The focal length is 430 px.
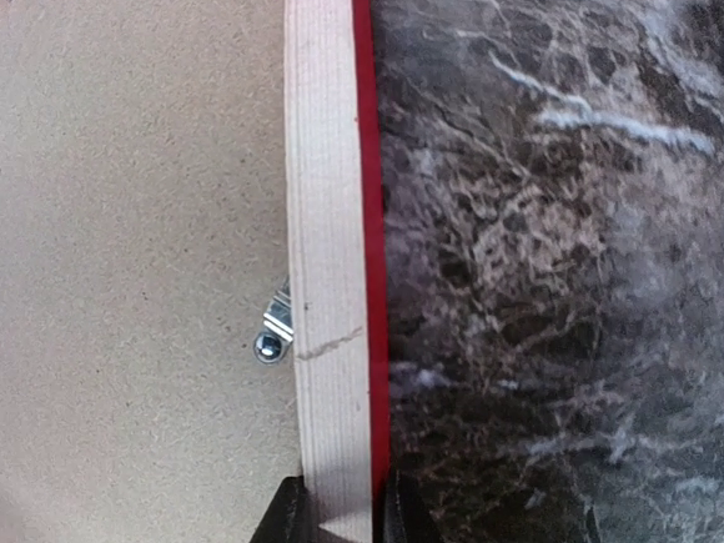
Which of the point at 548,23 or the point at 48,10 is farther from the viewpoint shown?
the point at 48,10

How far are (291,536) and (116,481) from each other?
3.48 inches

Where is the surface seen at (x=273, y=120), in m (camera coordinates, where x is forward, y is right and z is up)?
(0.096, -0.021, 0.036)

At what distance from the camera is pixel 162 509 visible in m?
0.11

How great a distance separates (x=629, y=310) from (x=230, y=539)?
126 millimetres

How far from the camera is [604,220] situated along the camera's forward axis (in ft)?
0.28

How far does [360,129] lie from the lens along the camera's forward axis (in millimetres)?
77

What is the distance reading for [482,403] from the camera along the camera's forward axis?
0.311 feet

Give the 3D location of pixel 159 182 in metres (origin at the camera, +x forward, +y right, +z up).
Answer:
(0.103, -0.054, 0.024)

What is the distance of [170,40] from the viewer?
0.10m

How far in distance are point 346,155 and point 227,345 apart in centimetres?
5.6

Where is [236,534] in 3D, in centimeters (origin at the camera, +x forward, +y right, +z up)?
(10.6, -3.6, -7.8)

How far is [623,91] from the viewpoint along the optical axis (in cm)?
8.4

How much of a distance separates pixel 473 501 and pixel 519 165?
0.270ft

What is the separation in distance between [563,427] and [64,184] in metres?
0.16

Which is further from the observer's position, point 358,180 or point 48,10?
point 48,10

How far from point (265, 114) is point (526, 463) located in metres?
0.11

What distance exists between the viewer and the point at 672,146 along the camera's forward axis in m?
0.08

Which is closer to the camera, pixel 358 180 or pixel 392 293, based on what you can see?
pixel 358 180

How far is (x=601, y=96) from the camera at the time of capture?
0.279ft

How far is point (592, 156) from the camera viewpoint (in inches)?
3.41
